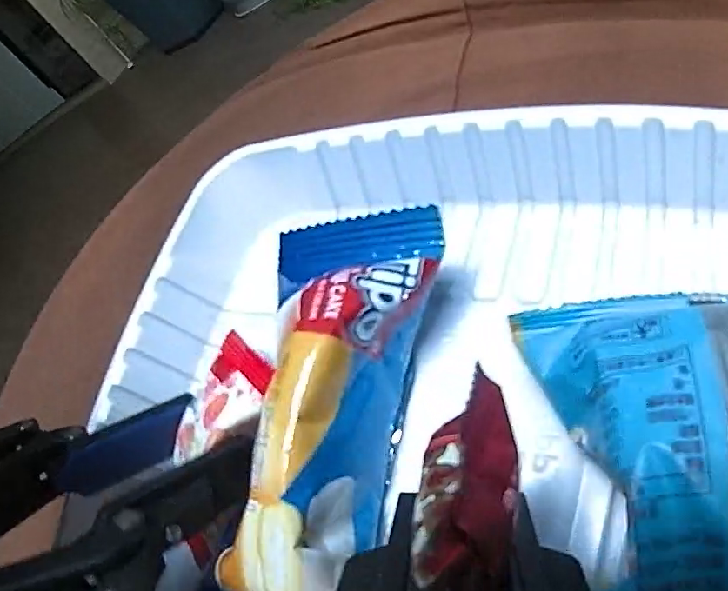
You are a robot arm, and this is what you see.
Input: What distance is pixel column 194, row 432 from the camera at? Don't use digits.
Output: Fifteen centimetres
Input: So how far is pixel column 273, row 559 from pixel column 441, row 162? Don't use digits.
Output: Thirteen centimetres
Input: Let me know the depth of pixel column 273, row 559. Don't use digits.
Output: Ten centimetres
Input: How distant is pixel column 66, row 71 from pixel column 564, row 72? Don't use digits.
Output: Three hundred seven centimetres
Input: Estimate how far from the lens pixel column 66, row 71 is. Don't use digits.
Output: Two hundred forty-three centimetres
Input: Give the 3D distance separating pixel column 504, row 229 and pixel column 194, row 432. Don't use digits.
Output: Eleven centimetres
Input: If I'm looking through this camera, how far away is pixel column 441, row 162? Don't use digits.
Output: Seventeen centimetres
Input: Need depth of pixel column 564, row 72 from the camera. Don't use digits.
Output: Twenty centimetres
